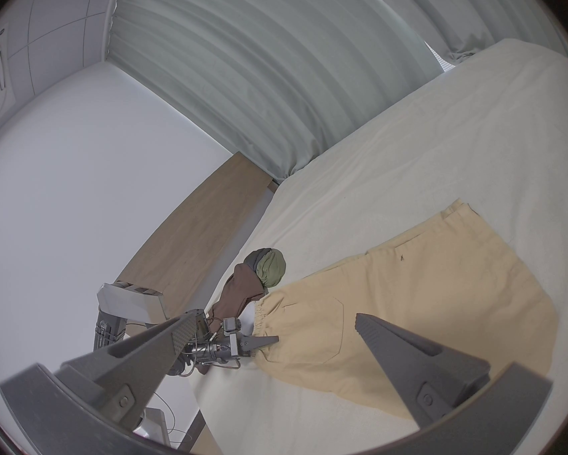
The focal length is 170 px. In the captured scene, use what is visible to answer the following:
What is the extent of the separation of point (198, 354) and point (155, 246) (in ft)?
2.588

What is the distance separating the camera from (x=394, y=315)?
0.206 m

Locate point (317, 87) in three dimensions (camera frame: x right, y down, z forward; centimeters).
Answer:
(21.1, -84.5, 87.3)

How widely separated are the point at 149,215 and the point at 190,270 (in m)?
0.432

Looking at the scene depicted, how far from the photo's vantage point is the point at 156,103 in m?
1.104

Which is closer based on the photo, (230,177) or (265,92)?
(265,92)

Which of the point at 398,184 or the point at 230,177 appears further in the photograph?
the point at 230,177

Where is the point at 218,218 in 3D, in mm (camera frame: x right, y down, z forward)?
(-434, -61, 1108)

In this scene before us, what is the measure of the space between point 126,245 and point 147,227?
16.4 centimetres

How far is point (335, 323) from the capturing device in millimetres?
267

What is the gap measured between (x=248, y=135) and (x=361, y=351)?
1.472m

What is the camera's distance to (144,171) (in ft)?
3.076

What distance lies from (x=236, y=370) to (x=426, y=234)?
0.510 m

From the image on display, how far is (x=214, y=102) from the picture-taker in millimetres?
1109

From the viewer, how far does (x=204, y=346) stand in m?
0.297

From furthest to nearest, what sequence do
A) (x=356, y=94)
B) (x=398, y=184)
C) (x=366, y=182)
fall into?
(x=356, y=94) → (x=366, y=182) → (x=398, y=184)

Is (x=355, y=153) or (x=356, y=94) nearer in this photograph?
(x=355, y=153)

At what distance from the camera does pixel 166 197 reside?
0.980 meters

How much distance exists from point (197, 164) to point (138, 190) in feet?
1.582

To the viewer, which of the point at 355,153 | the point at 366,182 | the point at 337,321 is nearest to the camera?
the point at 337,321

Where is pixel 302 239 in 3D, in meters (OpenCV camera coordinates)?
(0.061, 0.040, 0.573)

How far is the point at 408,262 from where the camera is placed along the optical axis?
231 millimetres

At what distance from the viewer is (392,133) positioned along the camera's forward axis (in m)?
0.559
